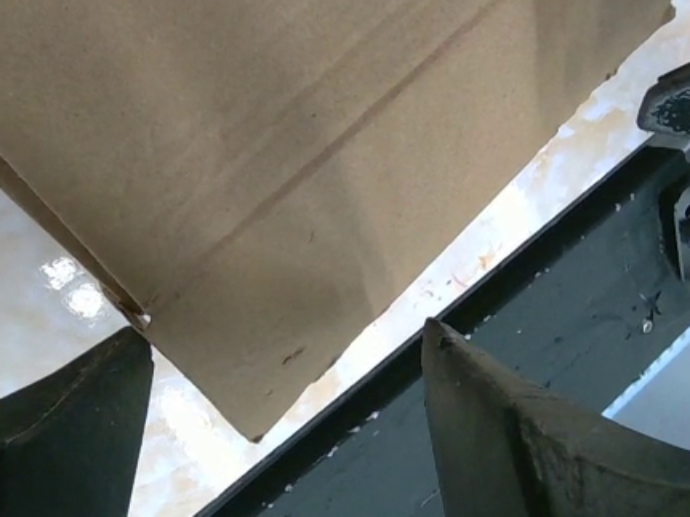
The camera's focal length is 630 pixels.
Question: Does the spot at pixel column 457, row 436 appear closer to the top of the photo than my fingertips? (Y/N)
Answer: N

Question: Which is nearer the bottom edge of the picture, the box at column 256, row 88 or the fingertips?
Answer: the fingertips

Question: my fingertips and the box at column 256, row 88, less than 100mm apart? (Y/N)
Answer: Y

